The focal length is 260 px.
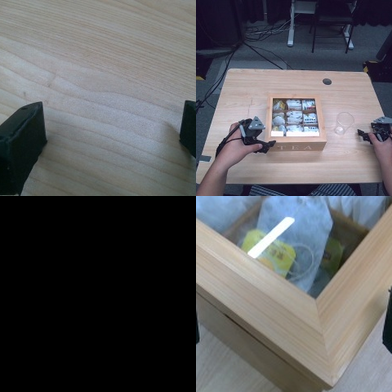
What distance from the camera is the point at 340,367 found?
0.099m

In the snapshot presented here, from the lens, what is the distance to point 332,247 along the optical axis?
0.470 feet

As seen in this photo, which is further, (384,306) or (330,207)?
(330,207)

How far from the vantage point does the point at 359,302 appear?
0.367ft

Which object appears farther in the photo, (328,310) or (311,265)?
(311,265)

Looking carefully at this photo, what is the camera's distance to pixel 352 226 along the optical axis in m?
0.138

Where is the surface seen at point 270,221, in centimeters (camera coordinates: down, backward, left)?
(-3.8, -13.6, 1.3)

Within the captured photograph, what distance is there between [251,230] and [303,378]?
80mm

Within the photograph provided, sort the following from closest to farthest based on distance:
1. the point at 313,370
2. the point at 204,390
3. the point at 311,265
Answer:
the point at 313,370, the point at 311,265, the point at 204,390

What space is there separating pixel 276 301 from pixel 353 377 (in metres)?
0.100

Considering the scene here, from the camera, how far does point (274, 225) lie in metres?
0.135

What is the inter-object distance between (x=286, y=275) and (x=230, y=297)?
0.132 feet

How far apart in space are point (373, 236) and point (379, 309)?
0.133ft

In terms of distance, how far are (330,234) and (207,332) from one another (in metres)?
0.107

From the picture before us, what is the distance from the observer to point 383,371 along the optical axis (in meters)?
0.179

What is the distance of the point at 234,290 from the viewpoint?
0.105 metres

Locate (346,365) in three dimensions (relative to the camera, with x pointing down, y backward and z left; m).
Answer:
(0.028, -0.101, -0.021)

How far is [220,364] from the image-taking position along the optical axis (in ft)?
0.550

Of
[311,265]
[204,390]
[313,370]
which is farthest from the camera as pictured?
[204,390]

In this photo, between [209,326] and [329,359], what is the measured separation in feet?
0.317

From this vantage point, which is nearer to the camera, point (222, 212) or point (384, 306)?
point (384, 306)

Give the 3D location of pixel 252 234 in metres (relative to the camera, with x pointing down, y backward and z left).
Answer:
(-0.032, -0.136, 0.022)

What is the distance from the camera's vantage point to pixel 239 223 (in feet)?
0.437
